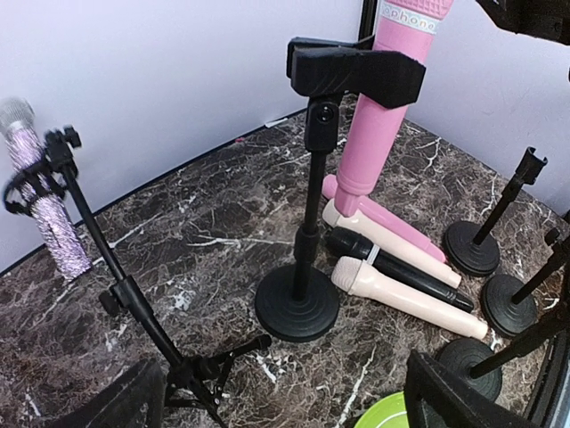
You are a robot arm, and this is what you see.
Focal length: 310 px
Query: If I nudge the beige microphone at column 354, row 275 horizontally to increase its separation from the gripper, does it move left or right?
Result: right
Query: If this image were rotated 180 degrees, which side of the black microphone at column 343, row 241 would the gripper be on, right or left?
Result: right
